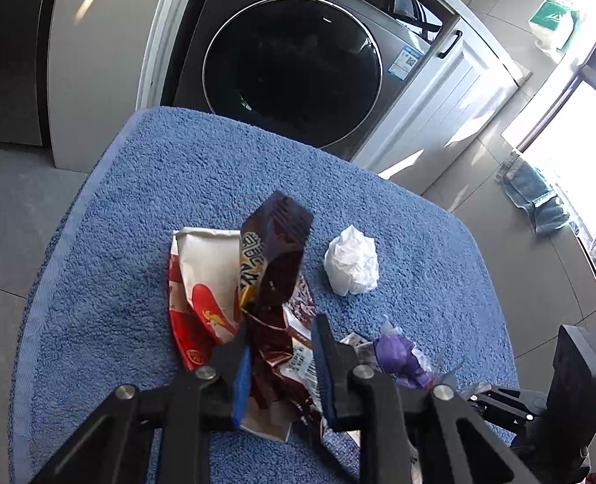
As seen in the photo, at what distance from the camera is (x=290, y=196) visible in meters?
0.264

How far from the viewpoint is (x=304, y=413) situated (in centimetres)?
11.1

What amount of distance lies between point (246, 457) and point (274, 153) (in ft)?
0.941

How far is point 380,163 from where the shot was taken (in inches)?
37.17

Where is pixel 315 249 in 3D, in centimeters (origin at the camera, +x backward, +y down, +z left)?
(-23.7, 0.7, -1.5)

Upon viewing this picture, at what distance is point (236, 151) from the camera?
26.7 centimetres

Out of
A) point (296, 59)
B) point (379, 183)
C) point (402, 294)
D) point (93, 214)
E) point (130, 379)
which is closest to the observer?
point (130, 379)

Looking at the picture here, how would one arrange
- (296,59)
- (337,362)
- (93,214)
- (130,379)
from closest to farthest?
(337,362) < (130,379) < (93,214) < (296,59)

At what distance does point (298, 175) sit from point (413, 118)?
0.723m

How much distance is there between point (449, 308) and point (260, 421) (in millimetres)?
273

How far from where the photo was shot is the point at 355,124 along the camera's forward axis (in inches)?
29.20

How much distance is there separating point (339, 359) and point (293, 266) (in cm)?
4.1

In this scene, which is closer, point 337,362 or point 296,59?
point 337,362

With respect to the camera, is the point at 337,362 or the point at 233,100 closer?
the point at 337,362

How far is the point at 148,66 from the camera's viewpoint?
0.494 meters

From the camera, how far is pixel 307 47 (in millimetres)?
542

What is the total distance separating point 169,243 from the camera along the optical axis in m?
0.175

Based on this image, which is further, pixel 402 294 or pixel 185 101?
pixel 185 101

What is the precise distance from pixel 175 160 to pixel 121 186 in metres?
0.060

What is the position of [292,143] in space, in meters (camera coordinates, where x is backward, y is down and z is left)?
(-0.325, -0.125, 0.006)

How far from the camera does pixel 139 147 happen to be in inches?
8.30

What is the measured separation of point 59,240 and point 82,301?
0.175 feet

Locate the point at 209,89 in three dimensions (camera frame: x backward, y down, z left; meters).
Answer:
(-0.610, -0.411, 0.232)
